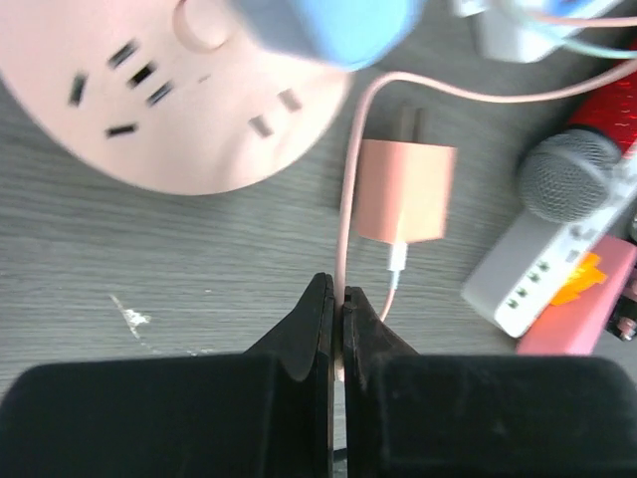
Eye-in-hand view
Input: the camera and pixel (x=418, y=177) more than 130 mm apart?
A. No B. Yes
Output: B. Yes
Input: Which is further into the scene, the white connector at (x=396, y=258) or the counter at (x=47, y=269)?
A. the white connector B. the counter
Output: A. the white connector
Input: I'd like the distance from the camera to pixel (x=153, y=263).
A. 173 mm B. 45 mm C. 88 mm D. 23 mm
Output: A. 173 mm
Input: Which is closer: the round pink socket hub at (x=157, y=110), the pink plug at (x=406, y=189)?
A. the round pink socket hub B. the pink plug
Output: A. the round pink socket hub
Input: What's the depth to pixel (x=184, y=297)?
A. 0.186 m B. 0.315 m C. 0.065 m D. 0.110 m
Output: A. 0.186 m
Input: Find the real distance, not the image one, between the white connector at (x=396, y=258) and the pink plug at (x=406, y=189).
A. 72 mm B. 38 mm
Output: B. 38 mm
